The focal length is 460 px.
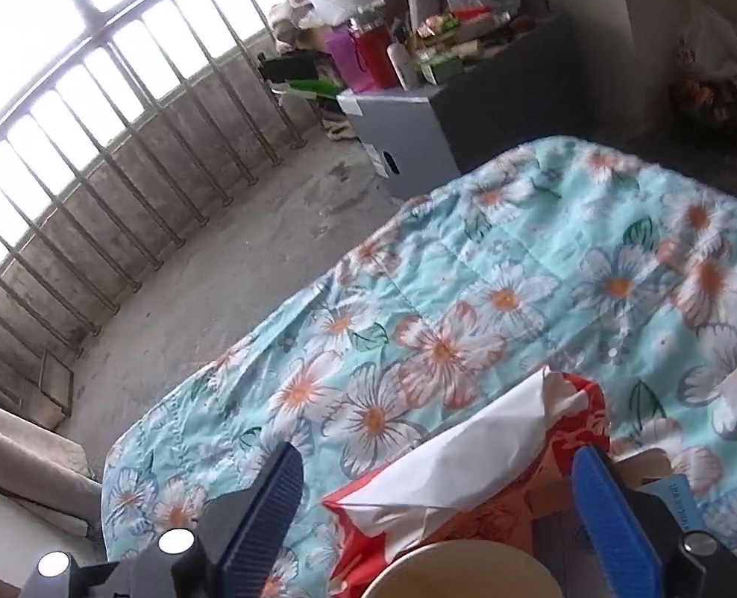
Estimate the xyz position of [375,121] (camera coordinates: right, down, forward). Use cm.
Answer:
(0.8, -43.7, 107.2)

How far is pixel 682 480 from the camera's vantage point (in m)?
0.14

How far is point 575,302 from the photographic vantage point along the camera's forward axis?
26.5 cm

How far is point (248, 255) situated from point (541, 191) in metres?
1.45

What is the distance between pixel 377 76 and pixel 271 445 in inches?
36.25

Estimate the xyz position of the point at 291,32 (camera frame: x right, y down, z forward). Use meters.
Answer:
(-0.295, -0.926, 1.393)

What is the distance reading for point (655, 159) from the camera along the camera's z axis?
1.03 metres

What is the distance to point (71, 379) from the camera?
1.82 meters

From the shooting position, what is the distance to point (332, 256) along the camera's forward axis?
4.615 feet

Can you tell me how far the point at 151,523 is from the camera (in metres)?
0.32

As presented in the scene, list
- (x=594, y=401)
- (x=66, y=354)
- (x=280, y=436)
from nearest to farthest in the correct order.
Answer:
(x=594, y=401), (x=280, y=436), (x=66, y=354)

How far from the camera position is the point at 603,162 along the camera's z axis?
346 millimetres

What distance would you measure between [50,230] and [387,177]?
1.59 metres

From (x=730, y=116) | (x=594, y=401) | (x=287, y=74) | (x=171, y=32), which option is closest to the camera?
(x=594, y=401)

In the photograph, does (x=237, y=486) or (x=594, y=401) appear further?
(x=237, y=486)

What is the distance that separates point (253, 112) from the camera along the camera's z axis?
6.606ft

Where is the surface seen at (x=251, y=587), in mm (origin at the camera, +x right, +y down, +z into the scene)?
(-24, 53, 71)

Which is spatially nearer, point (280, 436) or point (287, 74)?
point (280, 436)

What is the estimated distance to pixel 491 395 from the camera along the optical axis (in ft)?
0.84

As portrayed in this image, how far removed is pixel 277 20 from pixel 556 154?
1.41 m

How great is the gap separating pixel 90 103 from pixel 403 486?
2.14 m

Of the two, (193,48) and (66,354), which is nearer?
(193,48)

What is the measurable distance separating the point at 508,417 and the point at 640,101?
135.5 cm
